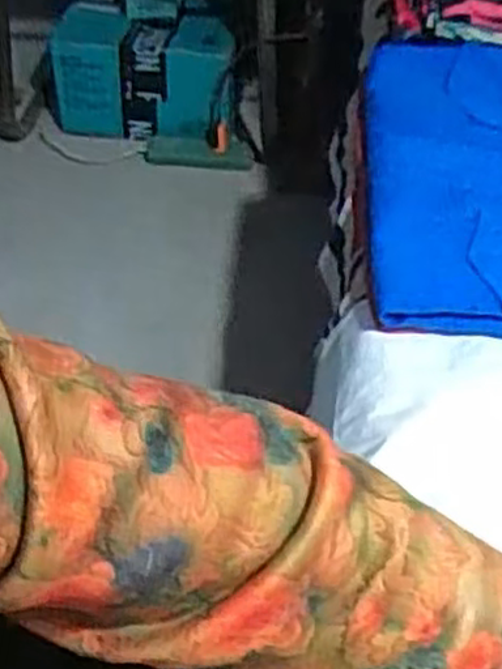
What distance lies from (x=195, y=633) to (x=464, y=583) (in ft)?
0.304

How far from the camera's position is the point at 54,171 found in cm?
150.1

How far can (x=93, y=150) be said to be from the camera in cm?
150.9

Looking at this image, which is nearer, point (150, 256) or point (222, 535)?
point (222, 535)

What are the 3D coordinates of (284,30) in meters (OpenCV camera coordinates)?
(0.042, -0.418, 1.344)

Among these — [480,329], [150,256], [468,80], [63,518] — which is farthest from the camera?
[150,256]

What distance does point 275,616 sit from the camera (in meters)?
0.293

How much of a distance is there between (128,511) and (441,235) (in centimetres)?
48.0

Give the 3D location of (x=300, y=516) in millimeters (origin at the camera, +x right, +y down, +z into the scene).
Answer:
(16, 59, 289)

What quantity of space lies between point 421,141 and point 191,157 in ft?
2.490

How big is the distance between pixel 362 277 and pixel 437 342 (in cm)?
10.6

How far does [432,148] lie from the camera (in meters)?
0.775

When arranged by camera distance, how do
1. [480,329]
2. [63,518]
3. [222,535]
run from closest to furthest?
[63,518], [222,535], [480,329]

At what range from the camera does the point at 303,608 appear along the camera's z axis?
29.5cm

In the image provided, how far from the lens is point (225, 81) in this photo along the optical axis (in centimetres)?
139.6

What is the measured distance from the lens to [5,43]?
1570 millimetres

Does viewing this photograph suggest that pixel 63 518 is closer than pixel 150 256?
Yes

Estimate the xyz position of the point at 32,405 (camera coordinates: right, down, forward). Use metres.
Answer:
(-0.060, 0.020, 0.244)

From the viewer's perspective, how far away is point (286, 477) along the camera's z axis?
0.974ft

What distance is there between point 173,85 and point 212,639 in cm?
124.3

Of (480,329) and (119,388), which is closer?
(119,388)

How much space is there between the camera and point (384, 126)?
2.632ft

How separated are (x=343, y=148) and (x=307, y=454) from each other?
651mm
